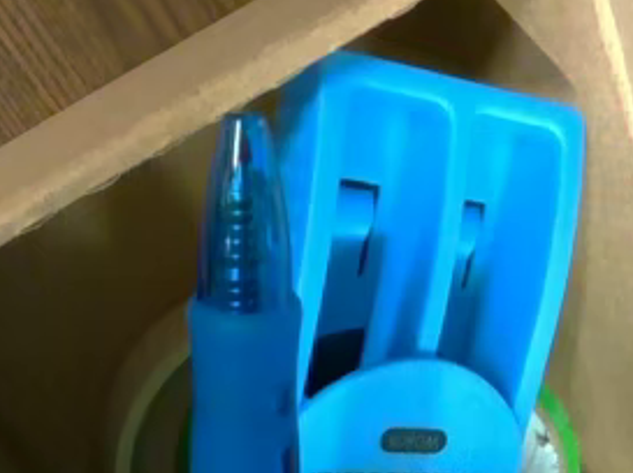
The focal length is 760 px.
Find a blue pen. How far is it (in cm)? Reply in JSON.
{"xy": [244, 307], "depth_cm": 7.1}
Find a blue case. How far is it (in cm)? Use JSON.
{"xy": [430, 158], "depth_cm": 12.4}
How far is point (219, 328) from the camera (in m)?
0.072
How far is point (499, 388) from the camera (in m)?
0.137
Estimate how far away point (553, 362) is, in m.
0.190
